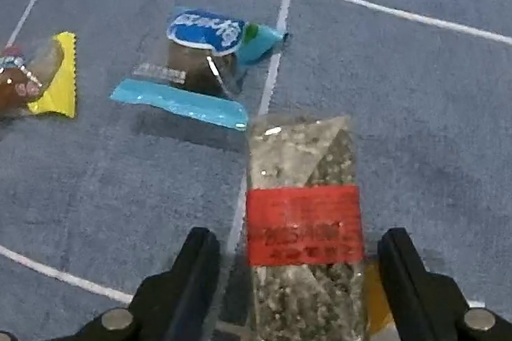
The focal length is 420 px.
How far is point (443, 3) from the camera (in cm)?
16.7
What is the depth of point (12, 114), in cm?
14.2
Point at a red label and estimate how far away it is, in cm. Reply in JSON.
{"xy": [295, 226], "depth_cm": 9.6}
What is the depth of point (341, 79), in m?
0.15
